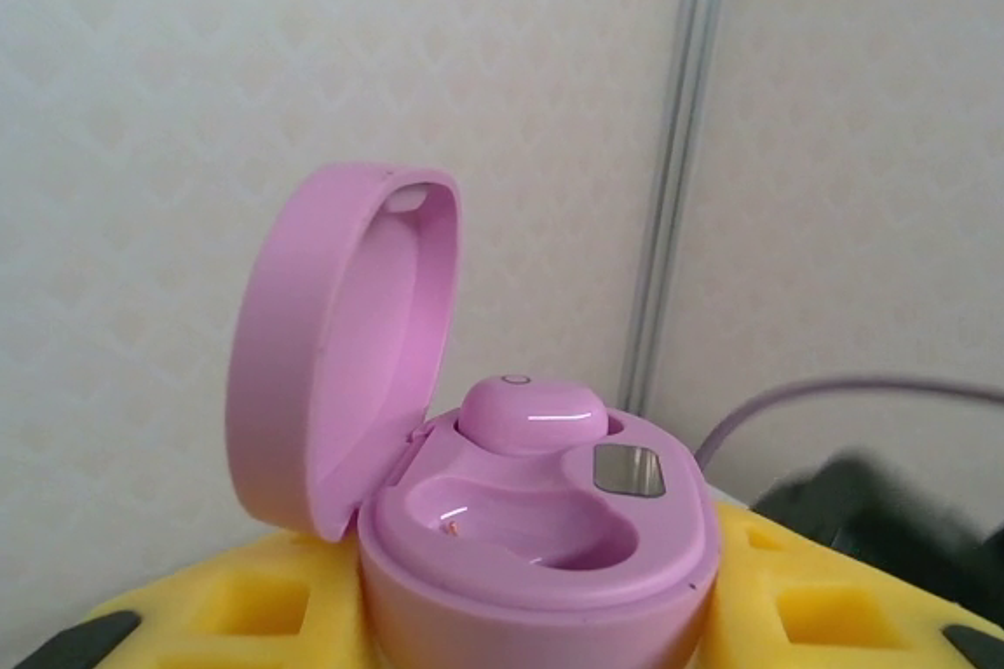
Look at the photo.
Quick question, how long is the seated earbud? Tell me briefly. End to end, the seated earbud spans about 2.1 centimeters.
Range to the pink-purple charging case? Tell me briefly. In this image, the depth of the pink-purple charging case is roughly 7.9 centimeters.
